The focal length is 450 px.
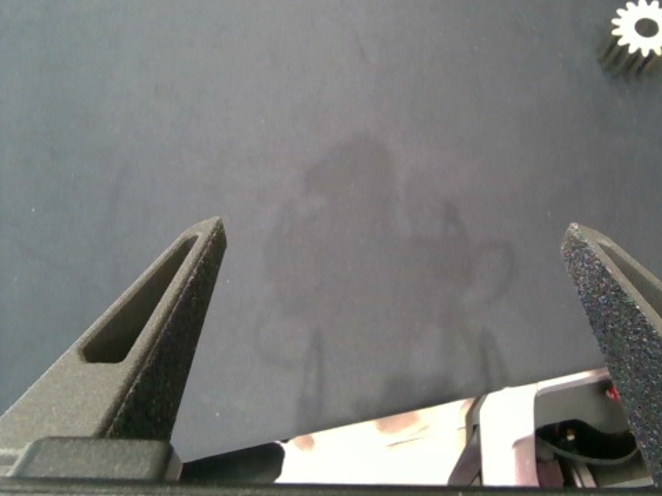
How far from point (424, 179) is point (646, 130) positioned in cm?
14.8

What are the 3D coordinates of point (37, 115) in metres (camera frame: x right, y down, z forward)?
(-0.224, -0.102, 0.353)

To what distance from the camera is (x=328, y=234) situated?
298 mm

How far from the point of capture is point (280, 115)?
0.32m

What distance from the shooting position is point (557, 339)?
263mm

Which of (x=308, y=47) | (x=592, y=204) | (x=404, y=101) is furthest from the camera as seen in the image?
(x=308, y=47)

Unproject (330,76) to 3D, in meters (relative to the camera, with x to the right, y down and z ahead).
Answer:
(0.000, -0.124, 0.322)

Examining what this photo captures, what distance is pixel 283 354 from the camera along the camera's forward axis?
0.938 ft

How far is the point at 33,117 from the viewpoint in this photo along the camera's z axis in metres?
0.35

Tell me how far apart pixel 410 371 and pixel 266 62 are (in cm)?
24.1

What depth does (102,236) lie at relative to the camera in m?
0.32

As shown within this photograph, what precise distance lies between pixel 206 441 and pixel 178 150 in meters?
0.20

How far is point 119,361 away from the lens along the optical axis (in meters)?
0.09

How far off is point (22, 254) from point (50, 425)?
31.6 cm

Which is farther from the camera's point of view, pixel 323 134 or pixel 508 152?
pixel 323 134

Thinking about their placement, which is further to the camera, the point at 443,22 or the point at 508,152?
the point at 443,22

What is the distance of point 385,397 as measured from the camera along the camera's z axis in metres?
0.27

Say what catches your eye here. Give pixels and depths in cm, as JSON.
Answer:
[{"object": "loose gear", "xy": [646, 28], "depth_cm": 27.3}]
